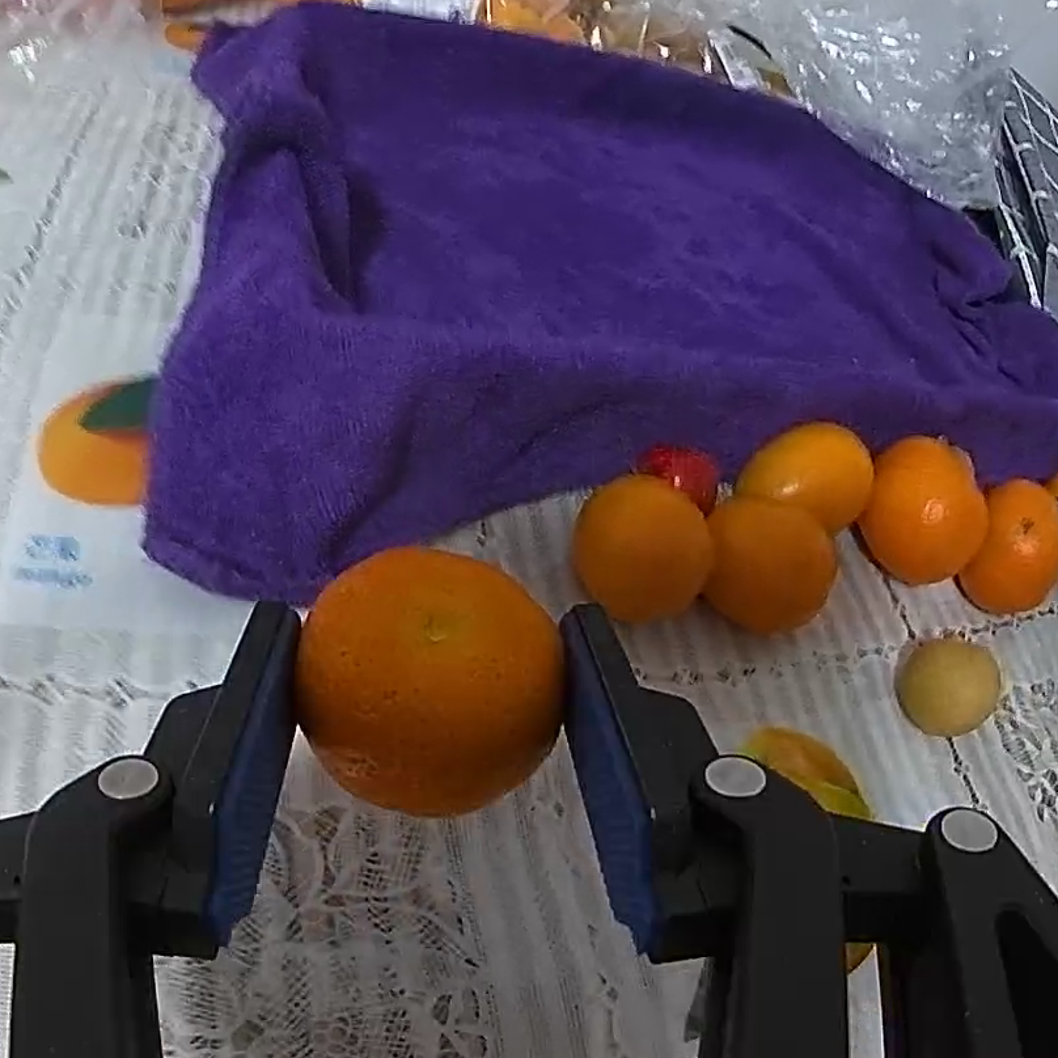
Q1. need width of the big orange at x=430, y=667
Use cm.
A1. About 3.7 centimetres.

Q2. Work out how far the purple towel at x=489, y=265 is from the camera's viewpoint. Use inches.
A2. About 9.9 inches.

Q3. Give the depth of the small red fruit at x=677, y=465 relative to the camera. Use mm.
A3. About 191 millimetres.

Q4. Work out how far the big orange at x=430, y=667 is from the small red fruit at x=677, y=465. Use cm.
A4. About 11.0 centimetres.

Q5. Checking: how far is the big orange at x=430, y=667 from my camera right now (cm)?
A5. About 10.3 centimetres.

